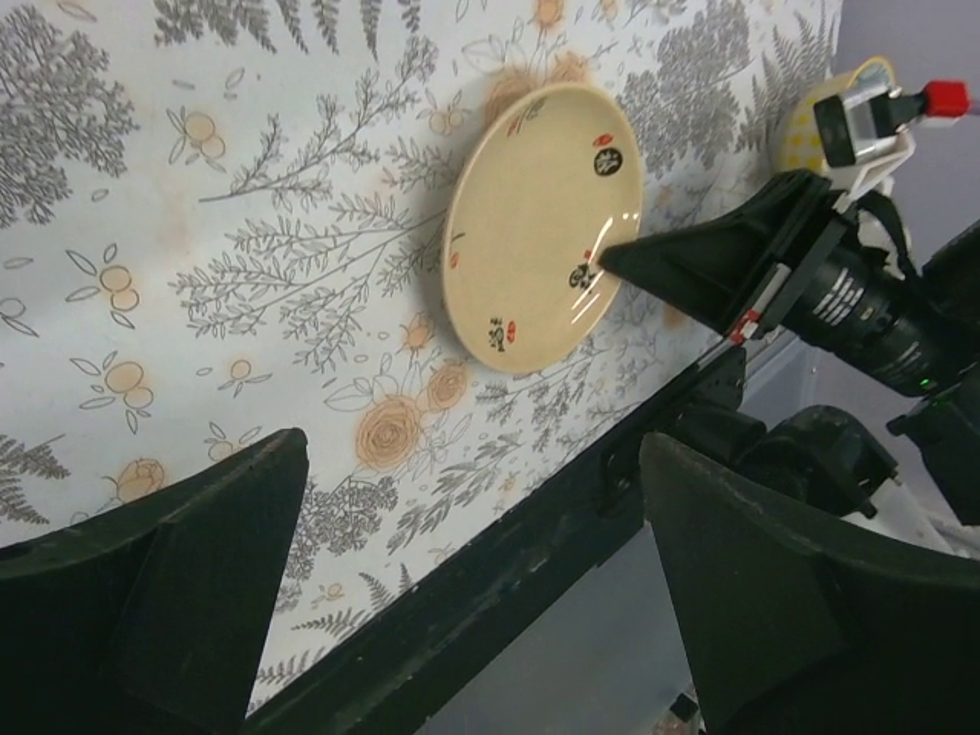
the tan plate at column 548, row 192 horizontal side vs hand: right
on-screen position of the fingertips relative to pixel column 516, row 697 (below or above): above
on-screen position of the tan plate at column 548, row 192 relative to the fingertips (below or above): above
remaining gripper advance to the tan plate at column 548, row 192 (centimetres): 20.6
